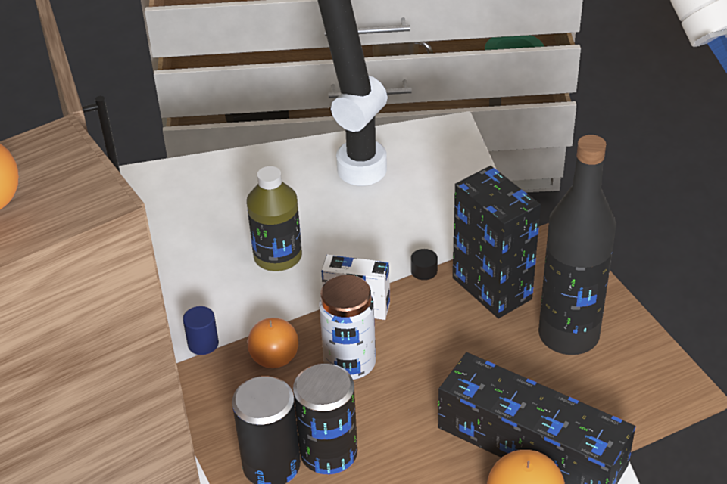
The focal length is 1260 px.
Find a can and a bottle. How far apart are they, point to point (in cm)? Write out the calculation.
Can: pixel (266, 430), depth ≈ 133.5 cm
Bottle: pixel (274, 222), depth ≈ 160.3 cm
Offset in the image plane ≈ 22.5 cm
Depth offset = 160.3 − 133.5 = 26.8 cm
Total distance = √(offset in the image plane² + depth offset²) = √(22.5² + 26.8²) = 35.0 cm
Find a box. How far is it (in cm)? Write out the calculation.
Pixel: (494, 240)
Edge pixels: (494, 314), (498, 171)
Apparent span = √((498 − 494)² + (314 − 171)²) = 143 px
True span ≈ 18.4 cm
Depth = focal length × true span ÷ apparent span = 1260 × 18.4 ÷ 143 = 162.1 cm
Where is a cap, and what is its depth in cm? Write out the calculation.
Pixel: (424, 264)
Edge pixels: (424, 249), (424, 280)
Apparent span = 280 − 249 = 31 px
True span ≈ 4.1 cm
Depth = focal length × true span ÷ apparent span = 1260 × 4.1 ÷ 31 = 166.6 cm
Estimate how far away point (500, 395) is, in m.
1.40
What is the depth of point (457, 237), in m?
1.58
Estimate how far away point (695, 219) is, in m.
2.70
